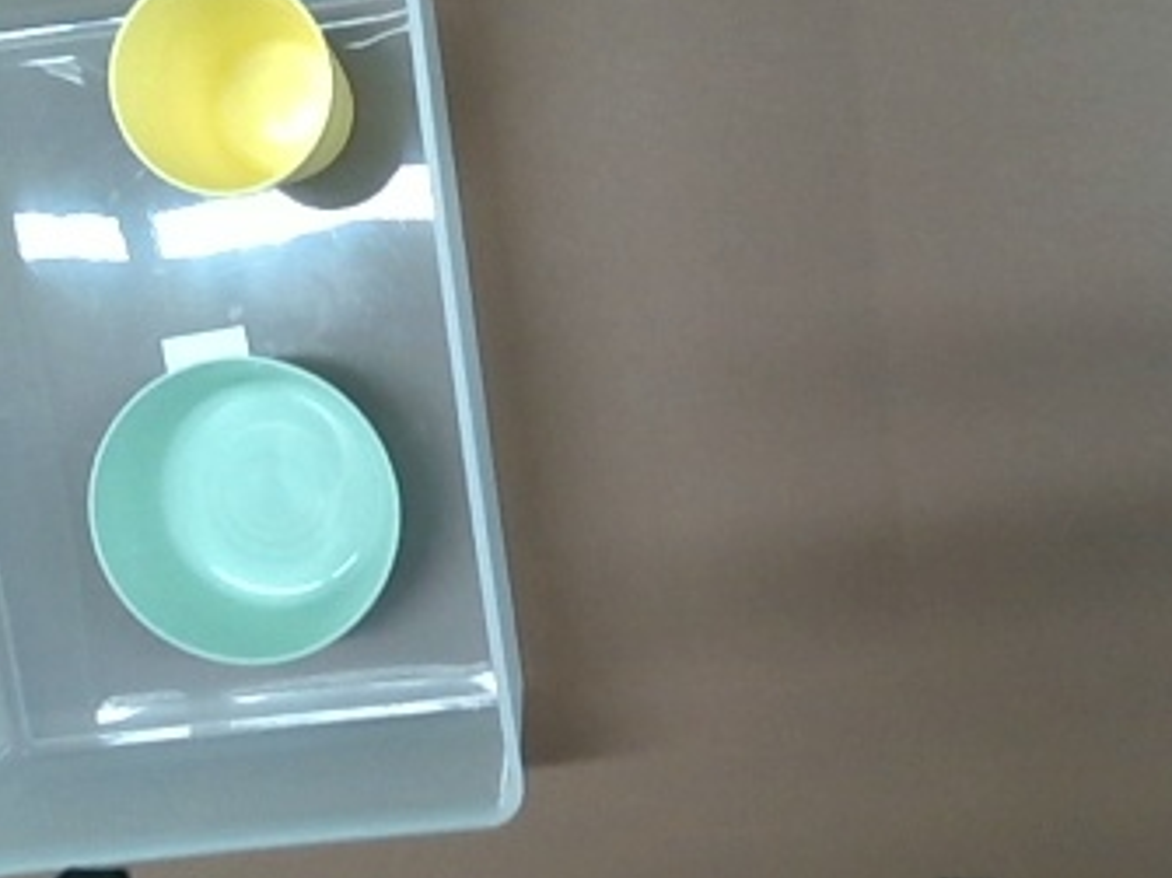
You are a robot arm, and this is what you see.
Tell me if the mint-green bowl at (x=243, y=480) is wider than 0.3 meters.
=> no
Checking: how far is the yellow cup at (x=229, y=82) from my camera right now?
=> 53.8 centimeters, roughly.
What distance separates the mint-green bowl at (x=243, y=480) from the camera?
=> Roughly 56.1 centimeters from the viewpoint.
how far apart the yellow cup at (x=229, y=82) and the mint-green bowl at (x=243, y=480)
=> Around 16.1 centimeters, point to point.
